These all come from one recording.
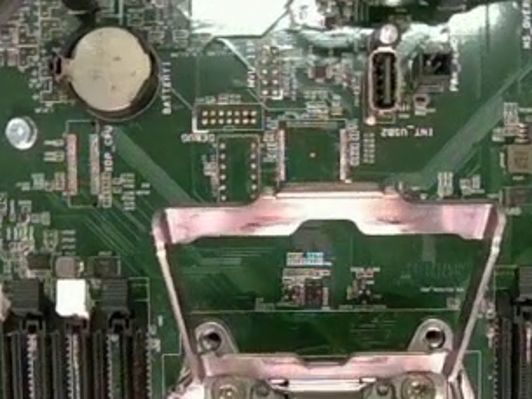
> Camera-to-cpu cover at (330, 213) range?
About 169 mm
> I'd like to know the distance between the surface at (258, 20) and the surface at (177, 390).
About 94 mm
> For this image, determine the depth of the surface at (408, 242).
About 171 mm
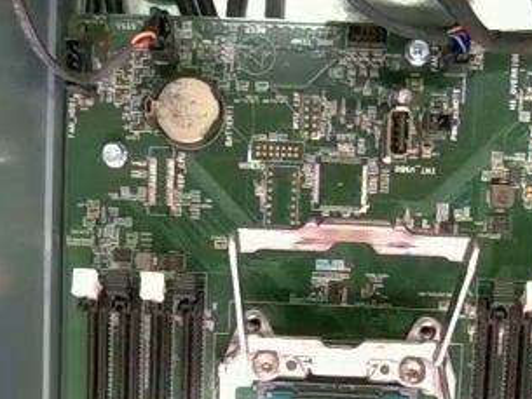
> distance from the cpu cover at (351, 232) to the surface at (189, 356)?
About 65 mm
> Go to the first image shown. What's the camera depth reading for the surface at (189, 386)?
About 168 mm
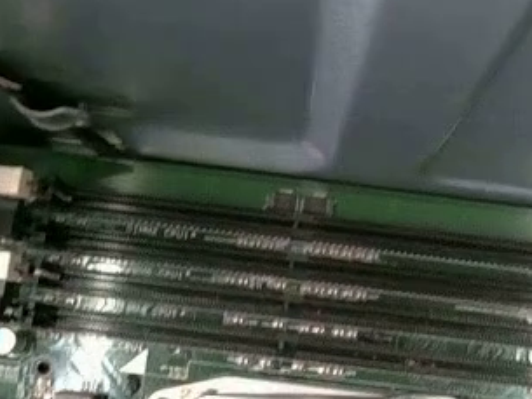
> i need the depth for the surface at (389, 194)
About 180 mm
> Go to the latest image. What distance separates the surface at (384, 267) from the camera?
About 175 mm
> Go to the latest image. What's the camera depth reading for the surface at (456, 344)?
About 170 mm
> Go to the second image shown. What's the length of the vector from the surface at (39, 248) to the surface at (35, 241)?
About 4 mm
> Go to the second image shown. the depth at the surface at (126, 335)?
About 219 mm
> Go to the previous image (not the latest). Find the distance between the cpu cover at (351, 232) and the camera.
About 212 mm
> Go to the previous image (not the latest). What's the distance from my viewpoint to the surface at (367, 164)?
About 220 mm
